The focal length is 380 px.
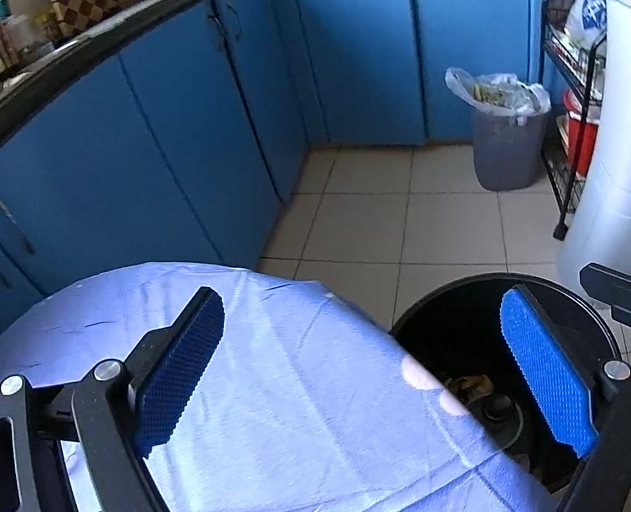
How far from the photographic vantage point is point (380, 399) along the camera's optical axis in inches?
8.92

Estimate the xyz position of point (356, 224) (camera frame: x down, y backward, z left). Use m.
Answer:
(-0.097, -1.187, -0.128)

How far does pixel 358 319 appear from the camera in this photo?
0.27 meters

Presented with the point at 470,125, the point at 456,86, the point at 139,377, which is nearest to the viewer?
the point at 139,377

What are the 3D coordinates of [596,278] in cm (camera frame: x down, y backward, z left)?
(1.4, -13.0, -11.7)

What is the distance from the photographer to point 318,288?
0.30 metres

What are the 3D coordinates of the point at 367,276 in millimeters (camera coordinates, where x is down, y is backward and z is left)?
(58, -1048, -143)

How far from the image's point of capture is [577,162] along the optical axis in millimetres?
733

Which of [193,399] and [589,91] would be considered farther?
[589,91]

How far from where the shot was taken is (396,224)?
3.771ft

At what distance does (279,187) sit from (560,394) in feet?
3.94

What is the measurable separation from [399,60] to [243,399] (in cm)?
115.9

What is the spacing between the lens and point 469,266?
98.5 cm

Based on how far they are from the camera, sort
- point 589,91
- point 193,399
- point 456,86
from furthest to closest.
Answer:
point 456,86
point 589,91
point 193,399

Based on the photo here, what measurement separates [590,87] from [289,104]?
95.6 cm

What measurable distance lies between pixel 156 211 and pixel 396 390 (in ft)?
2.03

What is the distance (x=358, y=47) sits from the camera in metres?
1.09

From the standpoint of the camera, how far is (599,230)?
0.65 meters

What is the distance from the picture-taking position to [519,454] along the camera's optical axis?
0.40 m

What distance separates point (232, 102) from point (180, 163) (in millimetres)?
271

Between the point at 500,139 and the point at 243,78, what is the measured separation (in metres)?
0.76

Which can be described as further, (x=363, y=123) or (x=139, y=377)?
(x=363, y=123)
